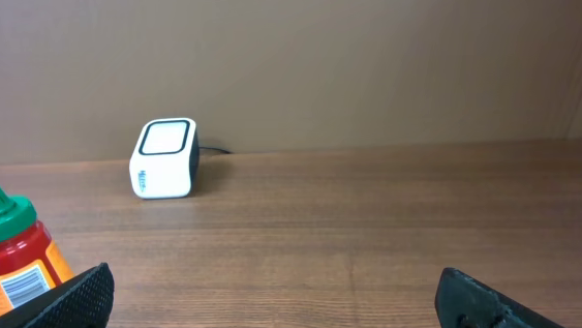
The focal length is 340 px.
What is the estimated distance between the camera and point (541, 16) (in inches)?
21.95

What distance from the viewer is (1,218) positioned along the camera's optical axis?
0.19 m

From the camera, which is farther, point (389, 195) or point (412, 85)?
point (412, 85)

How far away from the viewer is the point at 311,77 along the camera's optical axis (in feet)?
1.93

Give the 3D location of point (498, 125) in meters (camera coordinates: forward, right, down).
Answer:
(0.641, 0.388, -0.072)

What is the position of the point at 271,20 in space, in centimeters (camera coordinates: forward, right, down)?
(54.4, -3.2, -23.5)

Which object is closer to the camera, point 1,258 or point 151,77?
point 1,258

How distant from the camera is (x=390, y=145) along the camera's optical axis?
65.1 cm

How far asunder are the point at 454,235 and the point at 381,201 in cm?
10.1

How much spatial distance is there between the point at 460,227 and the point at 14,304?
1.440 ft

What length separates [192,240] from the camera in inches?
16.21

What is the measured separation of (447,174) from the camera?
543 mm

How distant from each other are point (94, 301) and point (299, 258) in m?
0.31

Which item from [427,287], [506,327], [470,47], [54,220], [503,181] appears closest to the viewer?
[506,327]

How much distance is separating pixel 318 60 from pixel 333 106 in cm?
8.6

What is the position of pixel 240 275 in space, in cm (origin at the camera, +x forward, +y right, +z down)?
(35.5, -5.4, 11.8)

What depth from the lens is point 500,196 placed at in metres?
0.48

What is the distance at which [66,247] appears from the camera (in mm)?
404

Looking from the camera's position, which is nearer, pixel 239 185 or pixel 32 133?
pixel 239 185

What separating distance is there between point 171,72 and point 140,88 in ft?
0.22

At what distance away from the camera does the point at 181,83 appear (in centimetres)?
58.4

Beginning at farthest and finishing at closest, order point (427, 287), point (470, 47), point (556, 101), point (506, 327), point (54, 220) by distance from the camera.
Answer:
point (556, 101), point (470, 47), point (54, 220), point (427, 287), point (506, 327)

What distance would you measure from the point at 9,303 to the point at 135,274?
0.16m
